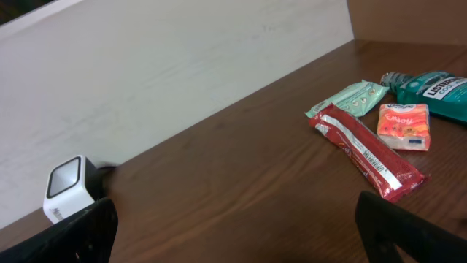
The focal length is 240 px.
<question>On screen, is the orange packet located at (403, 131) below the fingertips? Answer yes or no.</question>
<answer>No.</answer>
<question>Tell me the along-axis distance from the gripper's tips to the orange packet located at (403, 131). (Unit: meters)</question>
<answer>Still 0.181m.</answer>
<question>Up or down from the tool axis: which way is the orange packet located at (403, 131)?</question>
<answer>Go down.</answer>
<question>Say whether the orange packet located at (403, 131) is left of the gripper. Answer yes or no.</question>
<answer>no</answer>
